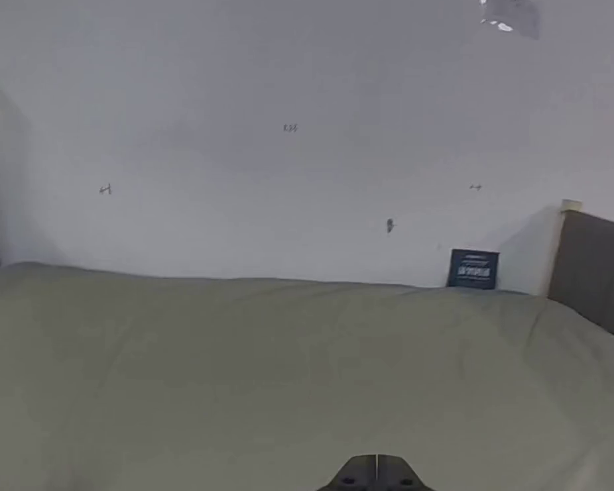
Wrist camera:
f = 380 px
Taking depth into account, point <387, 111> and point <394, 162> are 0.16 meters apart.
The photo places point <262, 135> at a depth of 1.16 meters.
The distance from the camera to point <496, 191> is 1.15 meters.
Going straight from point <146, 254> to point <247, 450> covers 0.98 meters.
The depth of point <415, 233> is 1.20 meters.
Of point <247, 450> and point <394, 162>, the one in front from the camera's view is point <247, 450>.
